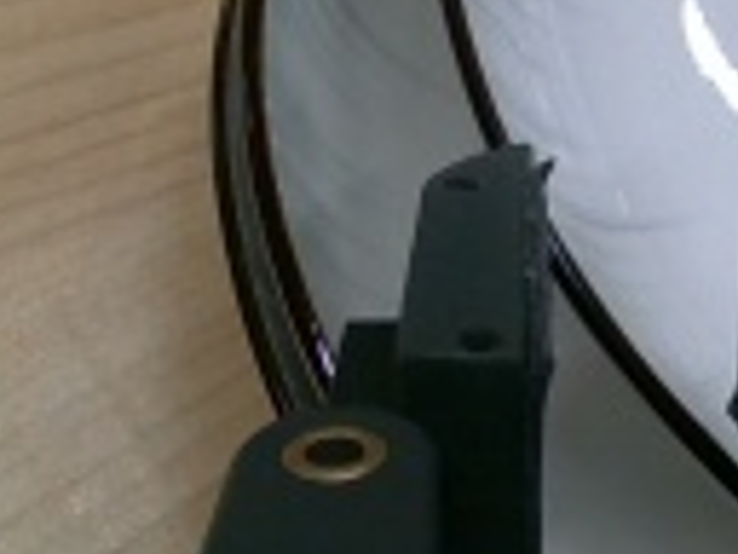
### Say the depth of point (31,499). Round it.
approximately 13 centimetres

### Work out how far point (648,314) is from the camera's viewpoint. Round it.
approximately 13 centimetres

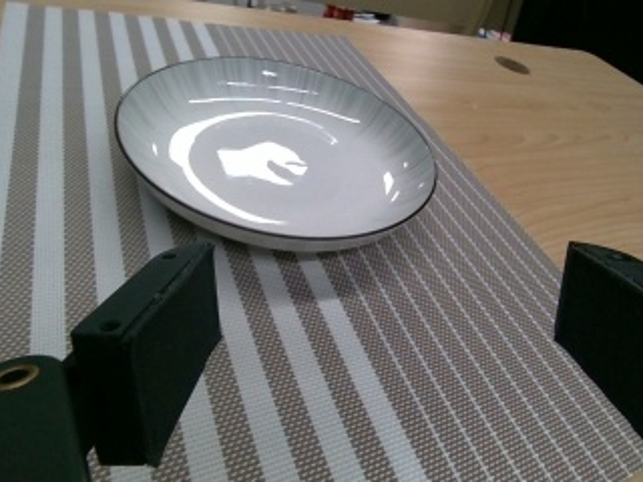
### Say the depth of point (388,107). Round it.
approximately 30 centimetres

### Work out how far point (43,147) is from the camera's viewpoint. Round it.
approximately 24 centimetres

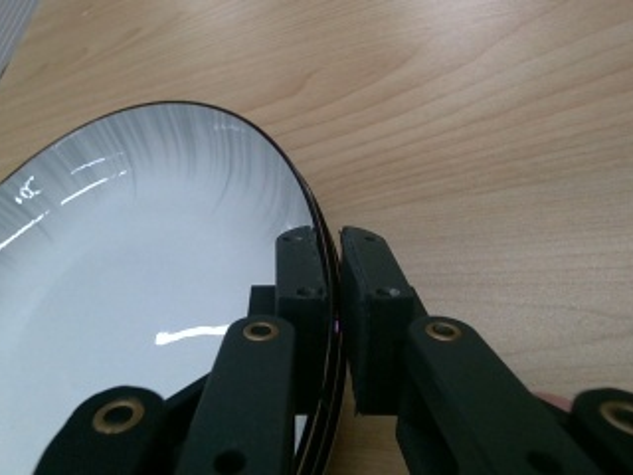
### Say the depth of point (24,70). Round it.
approximately 33 centimetres

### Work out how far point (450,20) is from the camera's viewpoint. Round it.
approximately 20 centimetres

